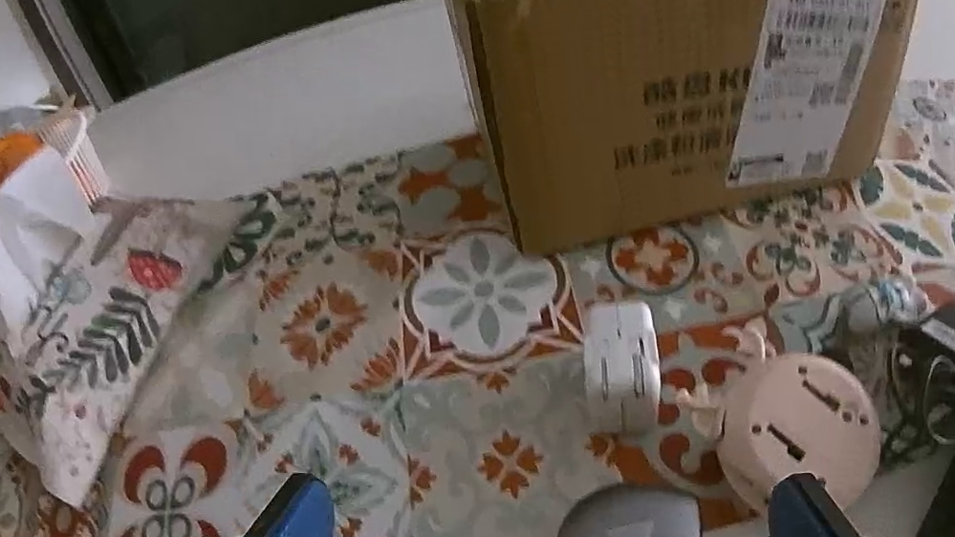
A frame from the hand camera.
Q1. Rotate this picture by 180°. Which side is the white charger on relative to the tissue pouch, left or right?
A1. Left.

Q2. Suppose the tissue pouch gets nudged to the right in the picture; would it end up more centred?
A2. Yes.

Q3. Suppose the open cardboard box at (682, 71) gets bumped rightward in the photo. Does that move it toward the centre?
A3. No.

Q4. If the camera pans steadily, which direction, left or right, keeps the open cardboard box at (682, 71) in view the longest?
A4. Right.

